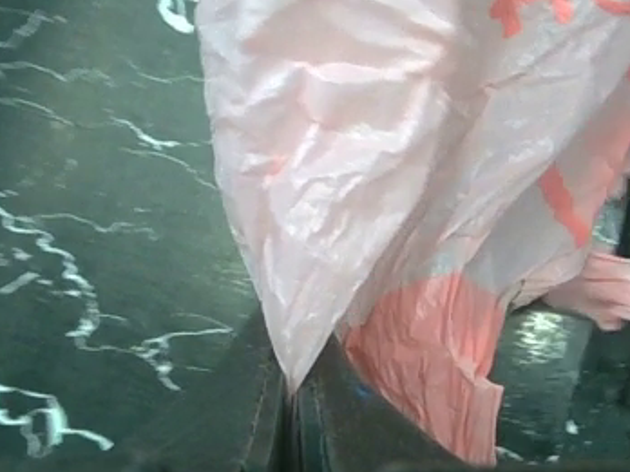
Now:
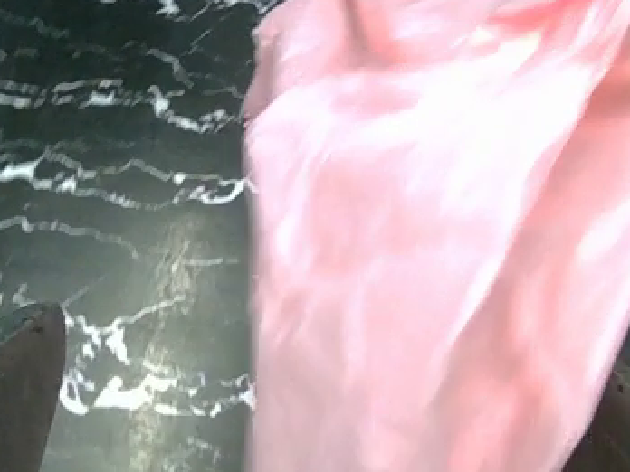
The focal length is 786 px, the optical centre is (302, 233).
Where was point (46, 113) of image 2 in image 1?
out of view
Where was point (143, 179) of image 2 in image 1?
out of view
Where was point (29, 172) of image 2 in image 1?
out of view
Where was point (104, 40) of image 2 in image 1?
out of view
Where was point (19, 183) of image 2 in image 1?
out of view
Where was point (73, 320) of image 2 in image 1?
out of view
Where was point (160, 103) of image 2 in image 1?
out of view
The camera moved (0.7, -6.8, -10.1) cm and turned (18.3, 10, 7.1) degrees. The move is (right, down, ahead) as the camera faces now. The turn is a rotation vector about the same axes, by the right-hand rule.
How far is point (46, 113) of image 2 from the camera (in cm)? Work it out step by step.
Same point in image 1: out of view, so can't triangulate
Estimated depth ~ 51.4 cm
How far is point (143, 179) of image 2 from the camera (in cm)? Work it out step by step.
Same point in image 1: out of view, so can't triangulate
Estimated depth ~ 49.8 cm
